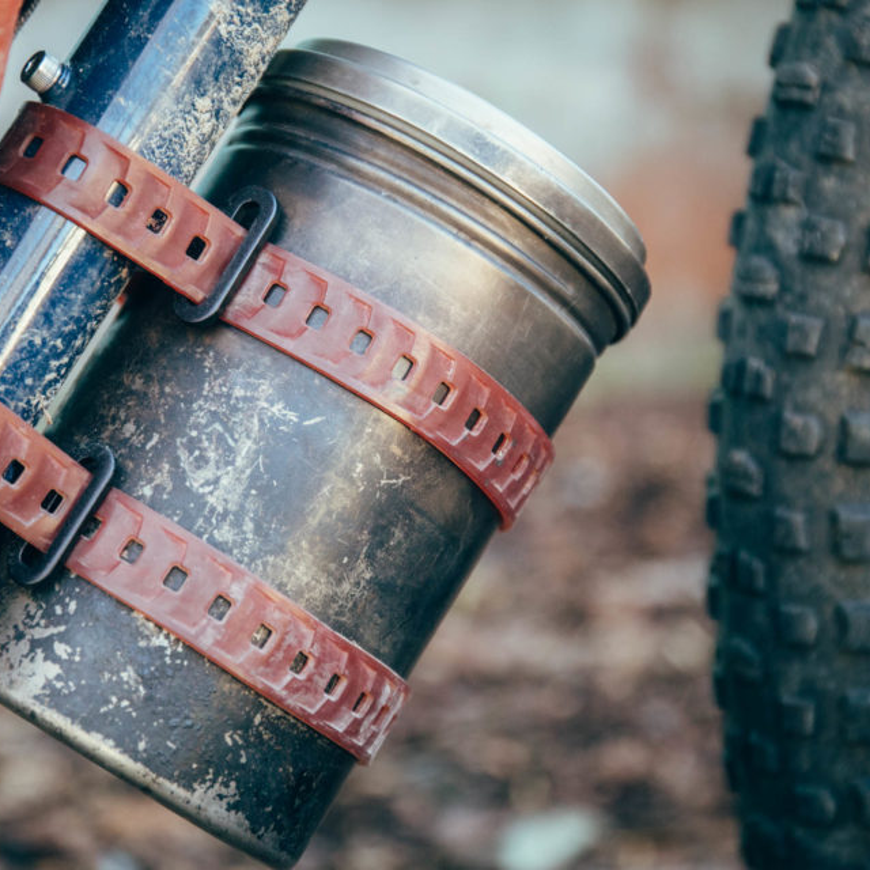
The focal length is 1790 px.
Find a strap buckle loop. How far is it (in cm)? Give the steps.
Position in the image: (238, 257)
Edges: (196, 324), (271, 190)
Apparent size = √((271 − 196)² + (324 − 190)²) = 154 px
Real size ≈ 3.5 cm
Depth = focal length × real size ÷ apparent size = 1790 × 3.5 ÷ 154 = 40.7 cm
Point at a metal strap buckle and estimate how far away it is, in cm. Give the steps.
Position in the image: (70, 524)
Edges: (22, 585), (113, 451)
Apparent size = √((113 − 22)² + (585 − 451)²) = 162 px
Real size ≈ 3.7 cm
Depth = focal length × real size ÷ apparent size = 1790 × 3.7 ÷ 162 = 40.9 cm
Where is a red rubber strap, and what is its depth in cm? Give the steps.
Position in the image: (279, 299)
Edges: (10, 132), (544, 466)
Apparent size = √((544 − 10)² + (466 − 132)²) = 630 px
Real size ≈ 14.5 cm
Depth = focal length × real size ÷ apparent size = 1790 × 14.5 ÷ 630 = 41.2 cm
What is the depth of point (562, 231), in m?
0.426
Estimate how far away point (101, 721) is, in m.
0.404
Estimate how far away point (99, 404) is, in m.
0.425
